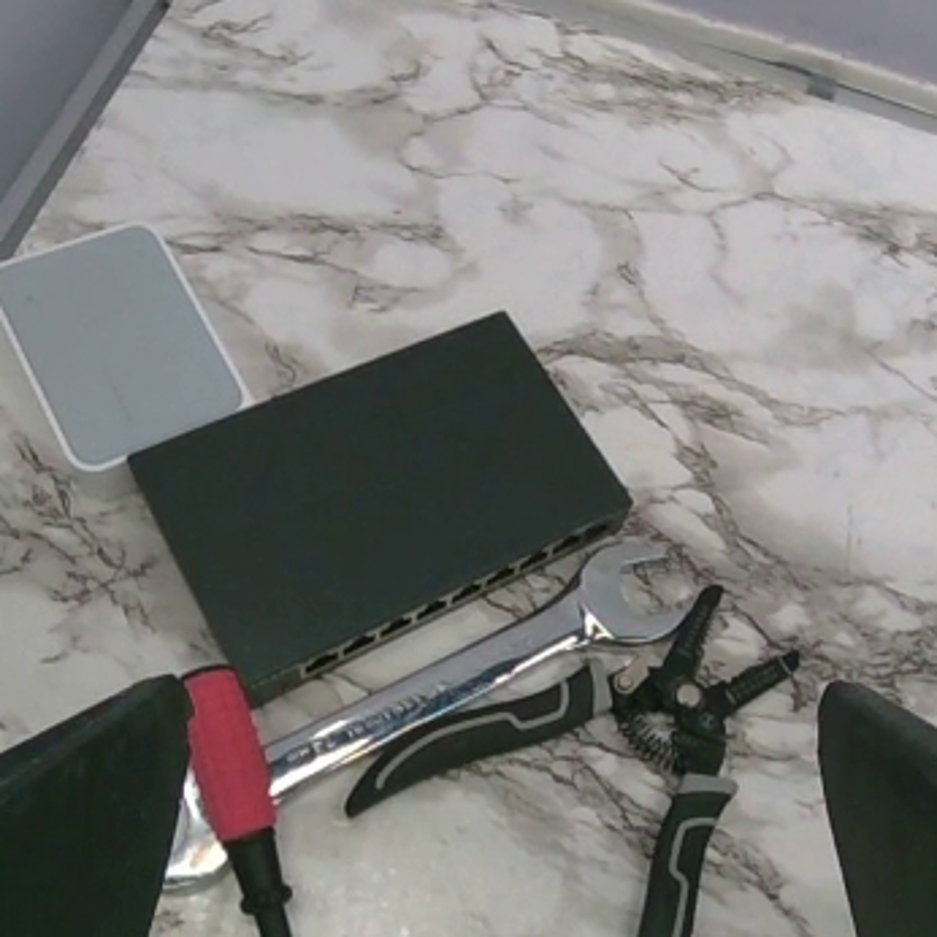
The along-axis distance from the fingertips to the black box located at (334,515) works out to 179 mm.
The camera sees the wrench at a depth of 400 mm.
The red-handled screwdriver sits 212 mm from the gripper's fingertips.
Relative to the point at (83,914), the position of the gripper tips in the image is higher.
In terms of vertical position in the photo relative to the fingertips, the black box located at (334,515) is further up.
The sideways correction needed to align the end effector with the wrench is 22 mm right.
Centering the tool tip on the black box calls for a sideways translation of 71 mm left.
